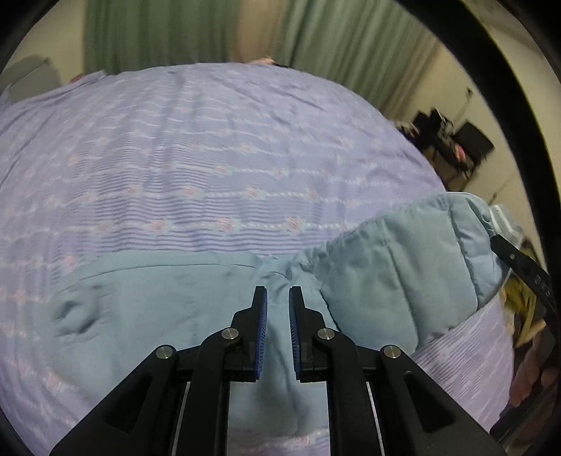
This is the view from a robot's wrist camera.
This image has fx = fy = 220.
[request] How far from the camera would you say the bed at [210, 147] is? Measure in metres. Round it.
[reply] 0.33
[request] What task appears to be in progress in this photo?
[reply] A garment appears to be being handled on a bed, possibly in order to fold or straighten it.
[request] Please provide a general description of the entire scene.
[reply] A pale blue-green garment rests on a bed covered with a lavender patterned spread, and its right end is raised. Black gripper fingers extend into view from the bottom, and another black device is visible at the right edge. Curtains and green plants appear in the background.
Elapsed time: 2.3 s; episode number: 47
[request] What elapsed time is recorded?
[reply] 2.3 s
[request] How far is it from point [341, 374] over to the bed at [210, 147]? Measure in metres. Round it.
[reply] 0.36
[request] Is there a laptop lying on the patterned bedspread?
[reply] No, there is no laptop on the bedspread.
